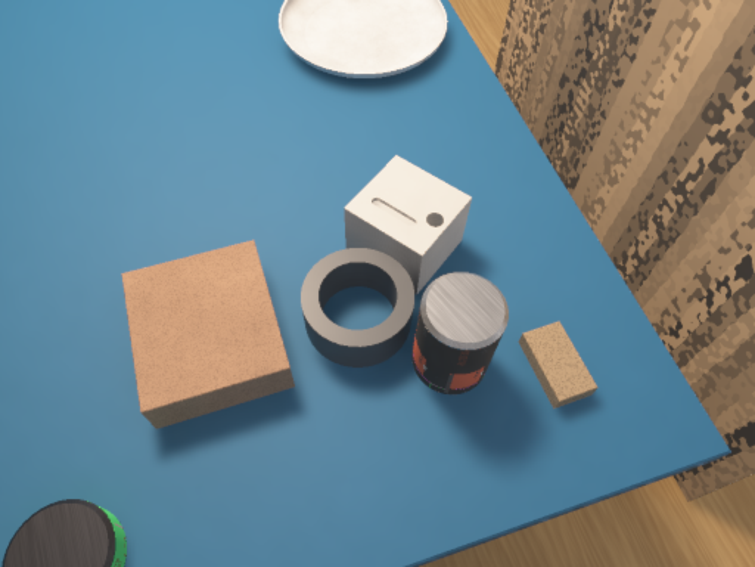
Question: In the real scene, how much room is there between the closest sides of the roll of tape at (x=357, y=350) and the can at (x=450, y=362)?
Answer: 1.0 centimetres.

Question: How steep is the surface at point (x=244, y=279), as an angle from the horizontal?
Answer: 0 deg.

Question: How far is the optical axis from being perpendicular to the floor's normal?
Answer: 59 deg.

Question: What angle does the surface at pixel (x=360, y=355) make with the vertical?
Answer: 0 deg.

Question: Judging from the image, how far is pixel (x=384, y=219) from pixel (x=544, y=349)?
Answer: 20.1 centimetres.

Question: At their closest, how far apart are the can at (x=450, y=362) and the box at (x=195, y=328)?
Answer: 11.6 centimetres.

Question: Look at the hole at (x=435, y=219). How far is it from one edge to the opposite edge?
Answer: 1.8 centimetres.

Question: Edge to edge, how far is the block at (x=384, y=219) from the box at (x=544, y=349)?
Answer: 11.3 centimetres.

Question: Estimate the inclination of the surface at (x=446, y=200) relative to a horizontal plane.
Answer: 0 deg.

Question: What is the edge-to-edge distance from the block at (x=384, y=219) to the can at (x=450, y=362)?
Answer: 4.4 centimetres.

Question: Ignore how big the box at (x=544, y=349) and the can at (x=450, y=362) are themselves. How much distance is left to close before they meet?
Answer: 3.7 centimetres.

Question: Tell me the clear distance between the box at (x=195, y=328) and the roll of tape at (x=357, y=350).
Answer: 2.6 centimetres.

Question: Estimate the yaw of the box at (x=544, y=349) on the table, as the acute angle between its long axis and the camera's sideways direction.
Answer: 70 deg.

